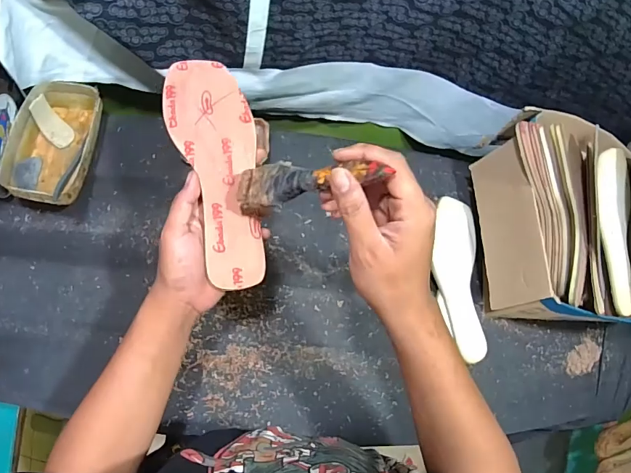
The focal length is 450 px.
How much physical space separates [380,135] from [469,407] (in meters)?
0.816

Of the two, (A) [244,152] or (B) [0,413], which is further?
(B) [0,413]

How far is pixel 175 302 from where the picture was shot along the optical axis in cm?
41.0

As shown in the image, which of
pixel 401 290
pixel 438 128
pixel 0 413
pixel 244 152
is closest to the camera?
pixel 401 290

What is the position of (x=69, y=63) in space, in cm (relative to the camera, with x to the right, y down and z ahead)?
(-46.1, -34.7, 72.9)

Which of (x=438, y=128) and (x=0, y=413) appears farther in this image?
(x=438, y=128)

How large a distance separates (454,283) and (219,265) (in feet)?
1.316

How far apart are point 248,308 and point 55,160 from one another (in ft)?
1.207

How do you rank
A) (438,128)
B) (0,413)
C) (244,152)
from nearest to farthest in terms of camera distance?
(244,152) → (0,413) → (438,128)

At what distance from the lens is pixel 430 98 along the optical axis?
0.913 metres

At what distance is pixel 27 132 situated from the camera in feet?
1.836

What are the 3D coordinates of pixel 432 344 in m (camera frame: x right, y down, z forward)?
(0.099, 0.086, 0.353)

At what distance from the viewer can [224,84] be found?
0.439 m

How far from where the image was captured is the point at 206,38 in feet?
2.211

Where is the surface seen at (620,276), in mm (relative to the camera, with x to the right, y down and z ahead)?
(472, 51, 565)

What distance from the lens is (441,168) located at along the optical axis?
73.8cm

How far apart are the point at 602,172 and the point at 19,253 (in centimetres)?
86.7

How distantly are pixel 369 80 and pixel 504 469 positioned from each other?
73.3 centimetres

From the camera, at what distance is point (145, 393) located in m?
0.389

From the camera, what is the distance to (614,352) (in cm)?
75.5

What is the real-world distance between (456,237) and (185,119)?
462 millimetres

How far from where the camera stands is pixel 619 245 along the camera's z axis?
563mm

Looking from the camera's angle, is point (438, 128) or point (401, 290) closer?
point (401, 290)
